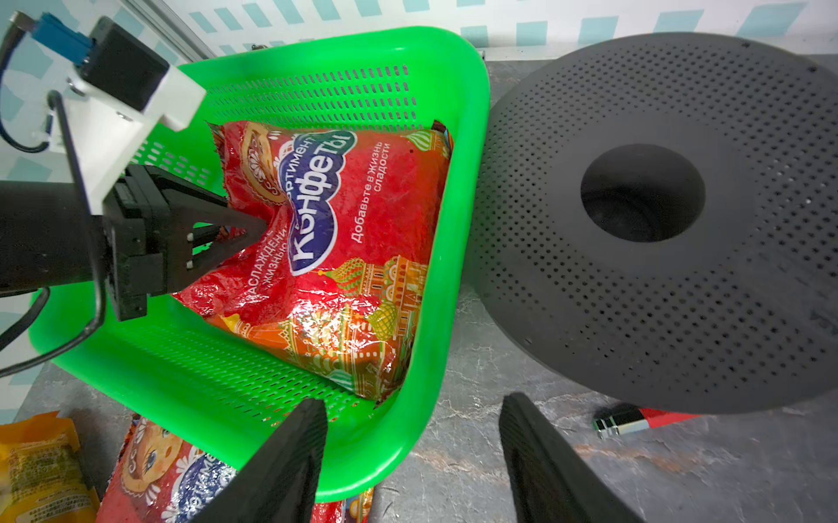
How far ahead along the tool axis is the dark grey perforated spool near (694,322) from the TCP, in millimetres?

45 millimetres

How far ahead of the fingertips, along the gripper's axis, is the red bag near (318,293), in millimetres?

115 millimetres

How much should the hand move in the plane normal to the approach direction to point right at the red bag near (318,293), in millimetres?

left: 69 millimetres, down: 30 millimetres

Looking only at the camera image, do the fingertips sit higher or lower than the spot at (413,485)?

higher

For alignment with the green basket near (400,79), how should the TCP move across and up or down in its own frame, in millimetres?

left: 12 millimetres, up: 100 millimetres

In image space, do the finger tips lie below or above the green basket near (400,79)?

below

